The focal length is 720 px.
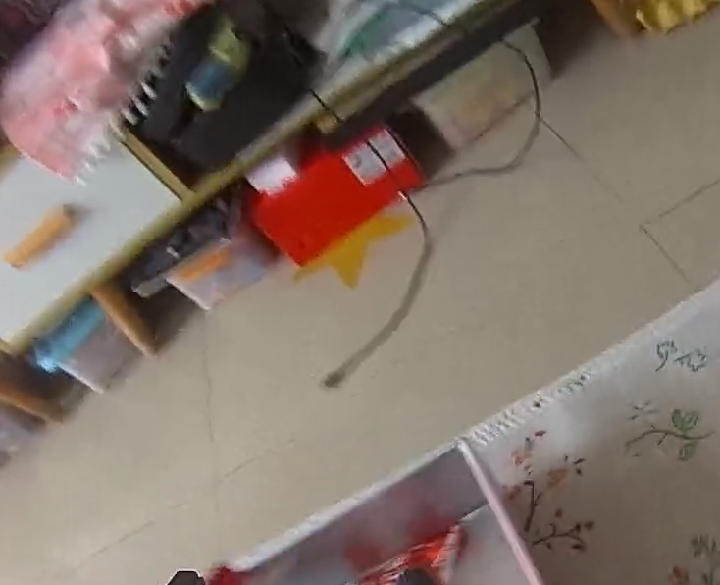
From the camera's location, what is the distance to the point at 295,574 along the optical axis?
26.4 cm

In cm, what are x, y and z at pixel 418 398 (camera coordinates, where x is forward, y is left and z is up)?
(74.4, -6.0, -10.7)

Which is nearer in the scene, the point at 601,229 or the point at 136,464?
the point at 601,229

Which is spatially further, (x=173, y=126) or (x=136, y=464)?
(x=136, y=464)

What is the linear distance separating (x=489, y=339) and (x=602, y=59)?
0.459 m

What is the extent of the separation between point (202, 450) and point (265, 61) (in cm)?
47.7

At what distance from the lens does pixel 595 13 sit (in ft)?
3.187

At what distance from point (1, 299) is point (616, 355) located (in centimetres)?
86.3

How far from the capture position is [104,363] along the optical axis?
106.8 centimetres

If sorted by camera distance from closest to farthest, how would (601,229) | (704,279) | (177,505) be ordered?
(704,279)
(601,229)
(177,505)

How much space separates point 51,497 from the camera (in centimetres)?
100.2

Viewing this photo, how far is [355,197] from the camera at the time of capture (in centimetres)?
94.4

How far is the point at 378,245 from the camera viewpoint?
938mm

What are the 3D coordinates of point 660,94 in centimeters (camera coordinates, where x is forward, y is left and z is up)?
(82.7, -36.8, 25.2)

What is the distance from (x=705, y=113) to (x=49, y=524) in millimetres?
1035

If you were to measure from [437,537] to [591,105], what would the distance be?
749 millimetres

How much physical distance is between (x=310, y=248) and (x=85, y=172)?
12.17 inches

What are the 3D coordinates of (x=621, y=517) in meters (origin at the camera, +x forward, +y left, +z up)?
(0.239, -0.094, -0.076)

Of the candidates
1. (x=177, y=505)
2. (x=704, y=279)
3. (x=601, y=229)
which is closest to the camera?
(x=704, y=279)

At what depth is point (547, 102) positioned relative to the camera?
93.1 centimetres

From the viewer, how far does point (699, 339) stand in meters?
0.266

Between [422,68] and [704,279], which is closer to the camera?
[704,279]

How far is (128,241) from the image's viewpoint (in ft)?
3.004
